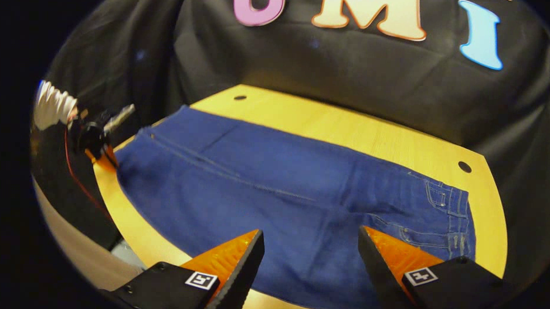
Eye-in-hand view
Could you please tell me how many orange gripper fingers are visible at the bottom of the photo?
Two
the depth at the spot at pixel column 219, row 175 (centimetres)? A rough figure will do.
38 centimeters
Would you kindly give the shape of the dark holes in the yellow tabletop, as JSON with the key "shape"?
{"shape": "round"}
What's the distance to the spot at column 381, row 137 from the camera position (centimetres)? A rough figure will do.
47 centimeters
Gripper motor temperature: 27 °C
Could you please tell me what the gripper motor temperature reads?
27 °C
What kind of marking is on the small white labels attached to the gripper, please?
Black-and-white square tag pattern
What is the distance between the camera and the spot at pixel column 250, row 98 (centimetres)? A rough figure will do.
73 centimeters
